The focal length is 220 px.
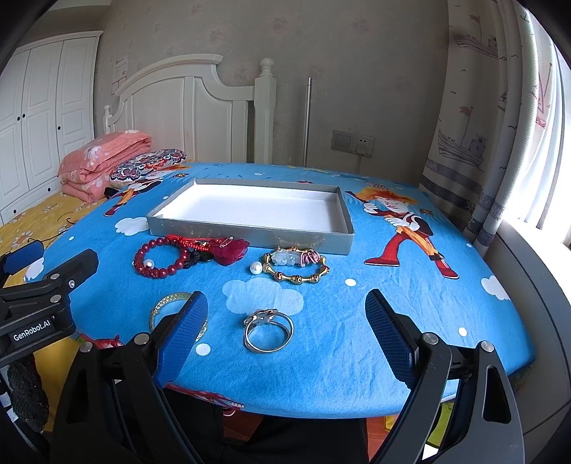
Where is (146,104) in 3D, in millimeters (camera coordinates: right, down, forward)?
(-897, -839, 1008)

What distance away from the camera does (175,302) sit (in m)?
0.20

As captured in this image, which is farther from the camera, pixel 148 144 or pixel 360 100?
pixel 148 144

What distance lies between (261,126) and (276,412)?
0.96 meters

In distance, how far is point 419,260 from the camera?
278 millimetres

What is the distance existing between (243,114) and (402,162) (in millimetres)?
725

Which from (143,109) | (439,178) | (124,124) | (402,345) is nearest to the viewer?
(402,345)

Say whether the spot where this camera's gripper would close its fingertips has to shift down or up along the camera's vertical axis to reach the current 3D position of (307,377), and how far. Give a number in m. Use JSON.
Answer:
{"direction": "down", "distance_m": 0.072}

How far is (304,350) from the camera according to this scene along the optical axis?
166 mm

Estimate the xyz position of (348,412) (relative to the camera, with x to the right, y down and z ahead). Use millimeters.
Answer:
(45, 130, 120)

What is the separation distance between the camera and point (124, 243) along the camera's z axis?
10.73 inches

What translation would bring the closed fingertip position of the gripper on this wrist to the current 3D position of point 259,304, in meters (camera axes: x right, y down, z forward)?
(-0.028, 0.031, 0.078)

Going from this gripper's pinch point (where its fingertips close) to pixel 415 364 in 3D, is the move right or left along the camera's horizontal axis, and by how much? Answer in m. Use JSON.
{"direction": "right", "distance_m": 0.045}

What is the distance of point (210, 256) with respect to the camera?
25.3cm

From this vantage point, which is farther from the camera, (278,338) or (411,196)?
(411,196)

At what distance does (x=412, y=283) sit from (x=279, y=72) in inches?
38.17

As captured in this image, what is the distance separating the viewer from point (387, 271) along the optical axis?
25.5 centimetres

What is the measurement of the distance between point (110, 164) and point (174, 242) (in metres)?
1.08

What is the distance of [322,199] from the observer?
0.42 m

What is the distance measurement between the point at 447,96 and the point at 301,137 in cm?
63.5

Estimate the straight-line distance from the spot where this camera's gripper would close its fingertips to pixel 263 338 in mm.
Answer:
72

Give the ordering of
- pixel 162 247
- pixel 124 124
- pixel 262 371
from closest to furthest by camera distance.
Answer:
pixel 262 371
pixel 162 247
pixel 124 124

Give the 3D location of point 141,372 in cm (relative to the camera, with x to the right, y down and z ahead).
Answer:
(-4.7, 4.4, 4.9)

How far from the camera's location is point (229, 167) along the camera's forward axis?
0.58m

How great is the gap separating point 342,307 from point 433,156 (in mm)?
615

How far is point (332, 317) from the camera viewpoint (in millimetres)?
197

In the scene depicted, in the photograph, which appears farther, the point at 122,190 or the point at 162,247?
the point at 122,190
